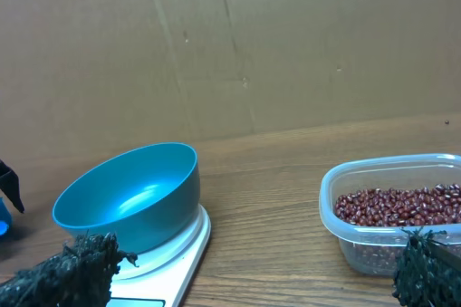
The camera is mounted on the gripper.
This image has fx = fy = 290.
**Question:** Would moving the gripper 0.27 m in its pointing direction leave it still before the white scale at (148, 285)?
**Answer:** no

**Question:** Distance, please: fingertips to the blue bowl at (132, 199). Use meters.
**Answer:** 0.365 m

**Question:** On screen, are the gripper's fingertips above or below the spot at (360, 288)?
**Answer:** above

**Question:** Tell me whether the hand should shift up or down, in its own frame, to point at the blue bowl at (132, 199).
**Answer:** down

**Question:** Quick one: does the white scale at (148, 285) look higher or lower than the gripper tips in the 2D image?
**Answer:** lower

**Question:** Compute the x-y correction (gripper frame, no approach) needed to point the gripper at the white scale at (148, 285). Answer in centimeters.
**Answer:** left: 11.7 cm, down: 18.7 cm

